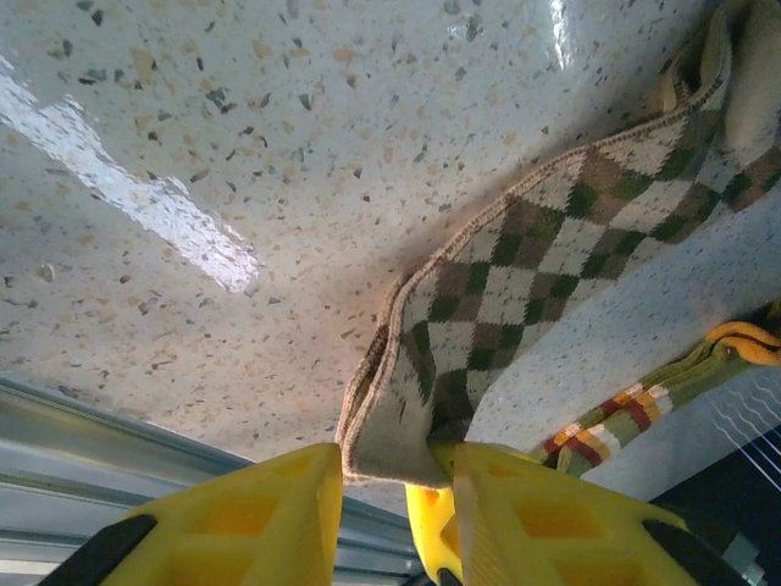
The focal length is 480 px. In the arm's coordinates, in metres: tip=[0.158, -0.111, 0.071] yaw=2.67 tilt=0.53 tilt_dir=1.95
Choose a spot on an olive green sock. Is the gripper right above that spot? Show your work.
Olive green sock: pixel (635, 409)
Where the gripper would land: (306, 265)
Gap right in the image: about 0.189 m
Gap up in the image: about -0.189 m
Image right, in the arm's axes = (cos(yaw), sin(yaw)) = (cos(2.67), sin(2.67)) = (-0.891, 0.454)
Image up, in the arm's axes = (-sin(yaw), cos(yaw)) = (-0.454, -0.891)
Move = gap right * image right + gap up * image up = 0.189 * (-0.891, 0.454) + (-0.189) * (-0.454, -0.891) = (-0.083, 0.254) m
New position = tip + move = (0.158, -0.111) + (-0.083, 0.254) = (0.075, 0.143) m
Length of the move = sqrt((-0.083)^2 + 0.254^2) = 0.267 m
Lined up (within 0.02 m)? 0.267 >= 0.02, so no
